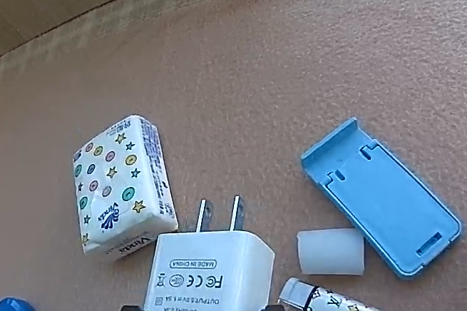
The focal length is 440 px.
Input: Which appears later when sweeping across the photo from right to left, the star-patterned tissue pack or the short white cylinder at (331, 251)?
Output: The star-patterned tissue pack.
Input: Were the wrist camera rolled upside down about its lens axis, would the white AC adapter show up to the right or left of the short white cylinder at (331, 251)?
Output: Right.
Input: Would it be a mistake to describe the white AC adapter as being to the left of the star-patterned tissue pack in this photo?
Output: Yes.
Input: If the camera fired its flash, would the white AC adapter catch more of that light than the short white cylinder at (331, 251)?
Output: Yes.
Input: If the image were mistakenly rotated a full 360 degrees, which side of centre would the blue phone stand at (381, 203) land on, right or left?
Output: Right.
